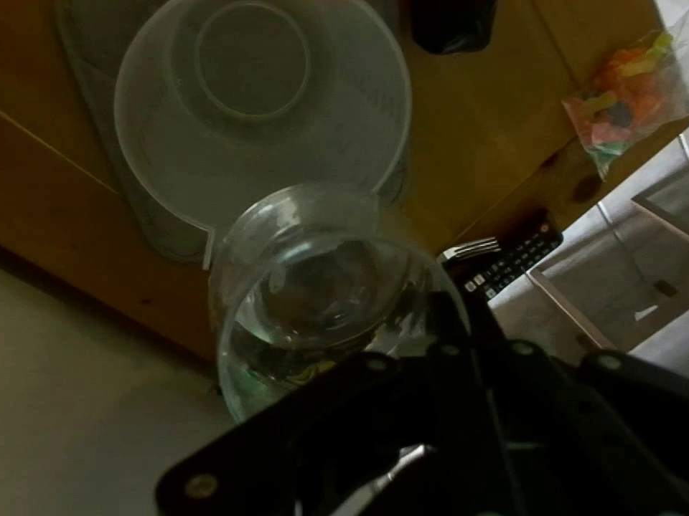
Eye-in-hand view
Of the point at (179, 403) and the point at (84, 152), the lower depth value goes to the point at (84, 152).
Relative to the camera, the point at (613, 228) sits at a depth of 160.3 centimeters.
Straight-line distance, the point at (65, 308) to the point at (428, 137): 31.8 centimeters.
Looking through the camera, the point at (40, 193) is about 37.3 centimeters away.
